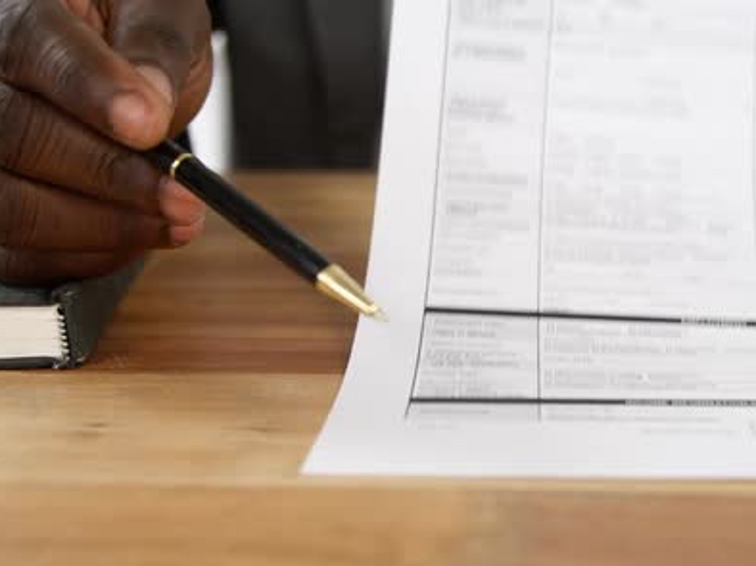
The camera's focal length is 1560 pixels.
distance camera to point column 463, row 461 - 410 mm
foreground pick, point column 747, row 81 vs point column 35, row 273 - point column 35, row 273
point-to-point distance point column 463, row 461–the pen at column 263, row 229 - 98 mm
